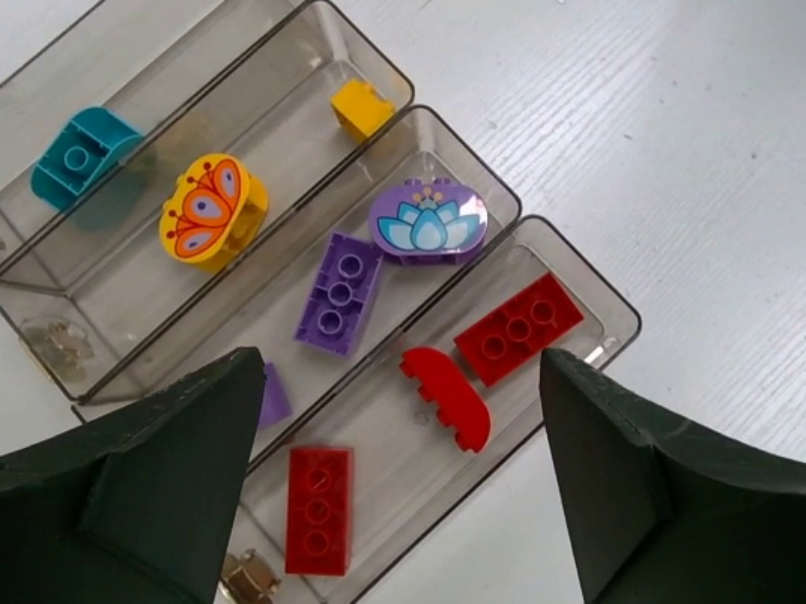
Operator: remaining end effector advance to the small yellow brick? [centimeters]
Robot: 19.7
Operator: how far sideways is the small yellow brick from the tool tip
[centimeters] Count right as positive.
Robot: -2.5
Operator: How far must you still advance to be level with the red lego at (524, 326)? [centimeters]
Robot: 10.3
